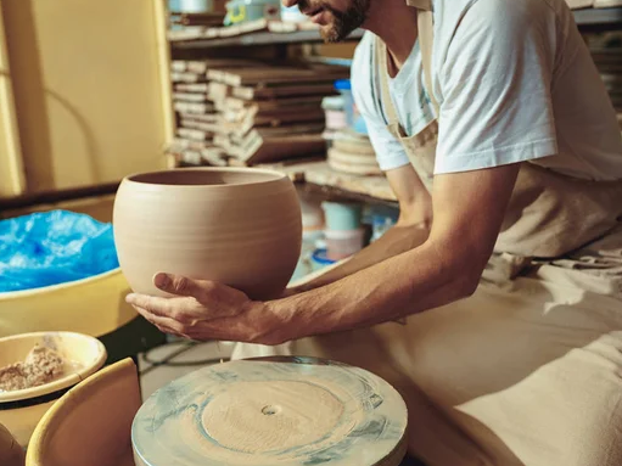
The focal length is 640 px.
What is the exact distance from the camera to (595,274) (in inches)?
52.3

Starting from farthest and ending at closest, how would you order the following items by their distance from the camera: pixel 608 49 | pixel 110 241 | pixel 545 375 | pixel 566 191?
1. pixel 608 49
2. pixel 110 241
3. pixel 566 191
4. pixel 545 375

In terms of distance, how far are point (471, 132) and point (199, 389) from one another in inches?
23.8

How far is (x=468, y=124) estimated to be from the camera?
1083mm

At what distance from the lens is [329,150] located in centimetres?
238

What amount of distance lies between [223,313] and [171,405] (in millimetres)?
185

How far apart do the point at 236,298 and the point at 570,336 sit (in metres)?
0.61

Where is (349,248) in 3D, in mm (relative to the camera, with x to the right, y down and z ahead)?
(144, 59, 2384)

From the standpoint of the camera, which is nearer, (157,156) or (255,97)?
(255,97)

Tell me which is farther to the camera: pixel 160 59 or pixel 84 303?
pixel 160 59

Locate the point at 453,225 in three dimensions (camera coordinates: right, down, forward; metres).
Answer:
(0.24, -0.01, 1.08)

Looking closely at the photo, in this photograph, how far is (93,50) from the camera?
2.81 meters

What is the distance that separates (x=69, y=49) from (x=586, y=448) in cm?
254

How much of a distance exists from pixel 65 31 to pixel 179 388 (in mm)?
2204

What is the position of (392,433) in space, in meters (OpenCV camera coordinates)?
(0.11, 0.26, 0.84)

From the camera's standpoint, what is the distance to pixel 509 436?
1005mm

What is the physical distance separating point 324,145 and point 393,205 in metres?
0.64

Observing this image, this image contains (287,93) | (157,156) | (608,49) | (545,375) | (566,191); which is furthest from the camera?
(157,156)

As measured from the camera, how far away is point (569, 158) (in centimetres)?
128

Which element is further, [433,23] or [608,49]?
[608,49]

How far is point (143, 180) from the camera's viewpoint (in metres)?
1.18

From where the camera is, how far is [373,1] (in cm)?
128

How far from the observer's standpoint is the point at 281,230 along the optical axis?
1.09m
